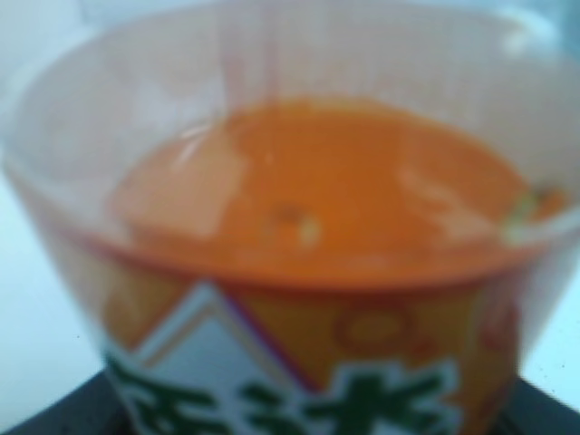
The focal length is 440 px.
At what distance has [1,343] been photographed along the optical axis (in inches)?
7.96

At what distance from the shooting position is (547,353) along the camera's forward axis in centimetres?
18.1

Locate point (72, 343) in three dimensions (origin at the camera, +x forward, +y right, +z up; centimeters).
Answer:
(19.5, -9.4, -6.1)

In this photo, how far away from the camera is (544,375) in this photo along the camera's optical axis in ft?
0.571

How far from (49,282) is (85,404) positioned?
0.553 feet

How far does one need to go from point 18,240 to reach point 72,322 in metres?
0.072

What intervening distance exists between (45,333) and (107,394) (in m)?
0.147

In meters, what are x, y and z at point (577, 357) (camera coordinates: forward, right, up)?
(0.179, 0.115, -0.062)

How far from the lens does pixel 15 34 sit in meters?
0.495

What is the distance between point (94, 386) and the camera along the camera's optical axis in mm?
80

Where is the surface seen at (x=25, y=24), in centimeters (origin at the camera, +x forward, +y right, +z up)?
(51.4, -30.2, 20.3)

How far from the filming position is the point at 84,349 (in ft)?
0.634

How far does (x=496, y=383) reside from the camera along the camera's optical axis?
0.079 meters

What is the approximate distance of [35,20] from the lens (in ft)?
1.711

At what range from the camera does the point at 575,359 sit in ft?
0.587
